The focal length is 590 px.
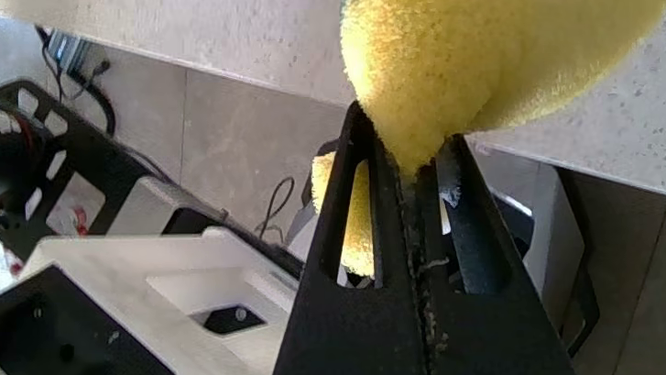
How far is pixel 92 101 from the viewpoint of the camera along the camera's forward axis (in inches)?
76.61

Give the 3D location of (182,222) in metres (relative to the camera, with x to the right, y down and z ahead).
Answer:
(-0.137, 0.031, 0.547)

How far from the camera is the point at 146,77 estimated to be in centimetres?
180.4

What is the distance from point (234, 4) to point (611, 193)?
3.347 ft

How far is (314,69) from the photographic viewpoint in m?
0.427

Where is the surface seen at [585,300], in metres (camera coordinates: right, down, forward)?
(0.448, 0.198, 1.058)

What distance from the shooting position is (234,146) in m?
1.688

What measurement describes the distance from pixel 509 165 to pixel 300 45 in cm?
70.8

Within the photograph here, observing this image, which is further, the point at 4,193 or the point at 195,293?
the point at 4,193

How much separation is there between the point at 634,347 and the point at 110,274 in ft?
4.035

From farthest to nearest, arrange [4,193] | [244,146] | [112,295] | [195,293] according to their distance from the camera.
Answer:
[244,146]
[4,193]
[195,293]
[112,295]

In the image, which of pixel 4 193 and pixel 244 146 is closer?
pixel 4 193

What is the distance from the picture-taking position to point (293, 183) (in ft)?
5.264

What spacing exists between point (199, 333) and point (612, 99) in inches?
10.42

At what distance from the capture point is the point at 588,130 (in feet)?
1.131

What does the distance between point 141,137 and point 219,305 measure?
152.4 cm

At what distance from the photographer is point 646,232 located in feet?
3.949

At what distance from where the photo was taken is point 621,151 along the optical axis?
1.111 ft

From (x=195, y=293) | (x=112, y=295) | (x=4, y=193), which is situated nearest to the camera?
(x=112, y=295)

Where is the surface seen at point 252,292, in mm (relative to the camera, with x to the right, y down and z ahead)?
(-65, 83, 483)

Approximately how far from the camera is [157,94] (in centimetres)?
179.7

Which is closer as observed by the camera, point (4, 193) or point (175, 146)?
point (4, 193)

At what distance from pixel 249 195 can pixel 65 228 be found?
3.613 feet
